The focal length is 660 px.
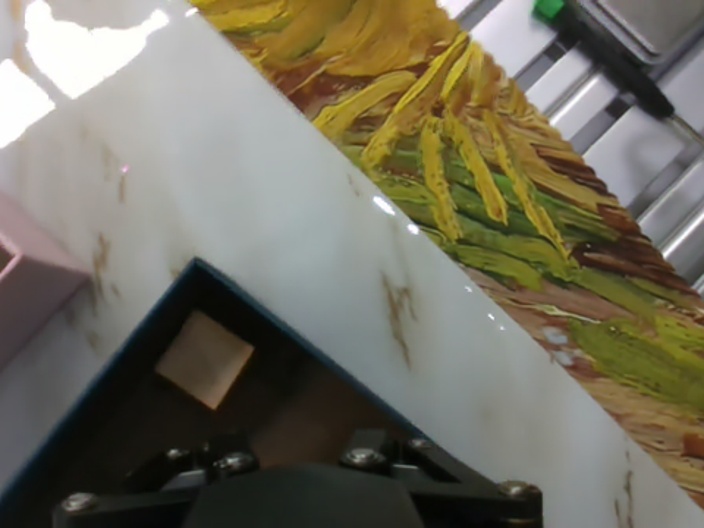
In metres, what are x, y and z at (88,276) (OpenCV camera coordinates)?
(-0.121, 0.006, 0.298)

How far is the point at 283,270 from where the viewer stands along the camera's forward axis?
305 mm

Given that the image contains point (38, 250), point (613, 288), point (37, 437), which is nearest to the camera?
point (38, 250)

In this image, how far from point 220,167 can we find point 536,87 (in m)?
0.155

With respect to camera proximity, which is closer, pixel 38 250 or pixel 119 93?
pixel 38 250

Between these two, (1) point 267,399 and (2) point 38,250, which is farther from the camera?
(1) point 267,399

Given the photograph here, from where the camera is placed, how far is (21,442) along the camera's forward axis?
0.291 metres

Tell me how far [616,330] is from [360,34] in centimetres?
18.3

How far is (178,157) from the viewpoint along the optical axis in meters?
0.308

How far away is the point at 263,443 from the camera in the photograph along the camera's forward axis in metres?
0.296

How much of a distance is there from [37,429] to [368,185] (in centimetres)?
18.7

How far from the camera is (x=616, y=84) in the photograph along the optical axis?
1.069 feet

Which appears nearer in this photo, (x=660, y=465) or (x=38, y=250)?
(x=38, y=250)

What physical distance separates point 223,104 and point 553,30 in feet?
0.535

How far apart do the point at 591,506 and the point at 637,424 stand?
42 mm

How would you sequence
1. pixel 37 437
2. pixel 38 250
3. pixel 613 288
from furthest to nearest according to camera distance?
pixel 613 288
pixel 37 437
pixel 38 250

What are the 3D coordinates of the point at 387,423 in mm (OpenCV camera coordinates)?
(16, 71, 298)

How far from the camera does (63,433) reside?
28.0 centimetres

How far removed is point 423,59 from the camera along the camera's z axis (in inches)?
12.53

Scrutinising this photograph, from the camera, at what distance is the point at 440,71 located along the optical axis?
316mm

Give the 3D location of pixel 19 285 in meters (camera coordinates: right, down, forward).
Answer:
(-0.125, 0.008, 0.244)

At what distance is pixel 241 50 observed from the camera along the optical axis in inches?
12.41

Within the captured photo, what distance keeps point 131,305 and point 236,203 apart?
0.223 feet
